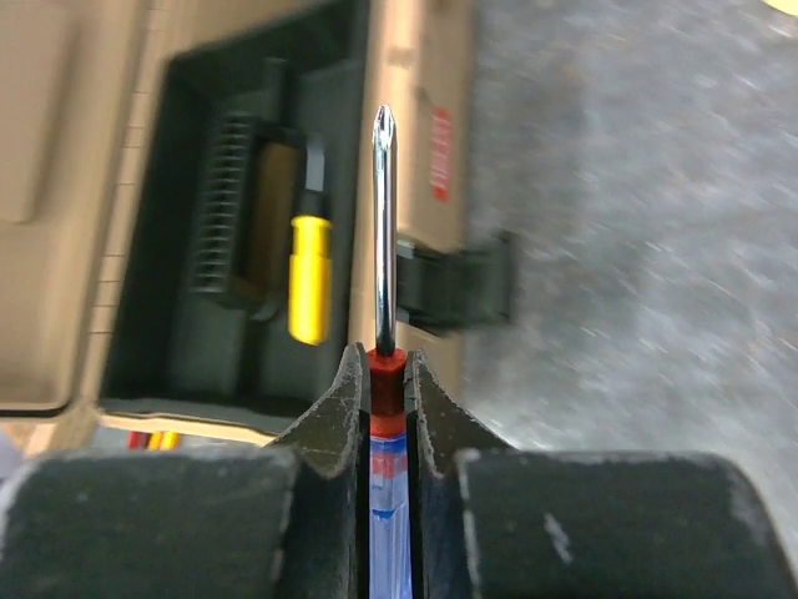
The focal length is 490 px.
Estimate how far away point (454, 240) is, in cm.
40.5
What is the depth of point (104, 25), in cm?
38.2
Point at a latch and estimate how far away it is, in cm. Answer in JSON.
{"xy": [461, 287], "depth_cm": 28.3}
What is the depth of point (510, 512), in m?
0.032
